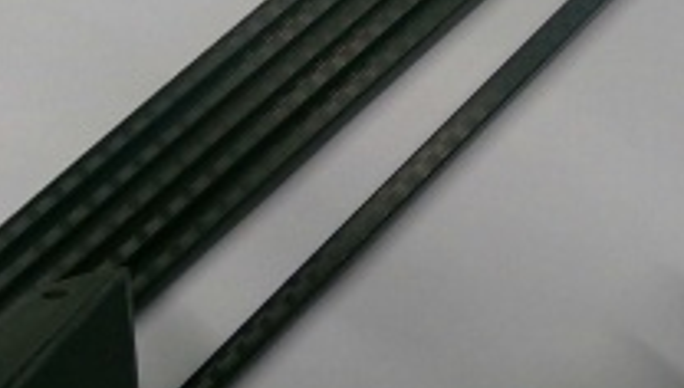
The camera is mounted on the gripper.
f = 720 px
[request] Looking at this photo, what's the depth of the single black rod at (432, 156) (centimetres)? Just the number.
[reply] 12.0
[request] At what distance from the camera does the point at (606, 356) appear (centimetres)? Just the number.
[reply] 10.3
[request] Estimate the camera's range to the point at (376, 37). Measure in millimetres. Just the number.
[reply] 128
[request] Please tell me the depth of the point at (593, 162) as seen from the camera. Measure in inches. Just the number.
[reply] 4.7
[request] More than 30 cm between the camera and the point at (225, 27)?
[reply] no
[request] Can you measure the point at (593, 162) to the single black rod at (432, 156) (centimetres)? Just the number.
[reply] 2.7
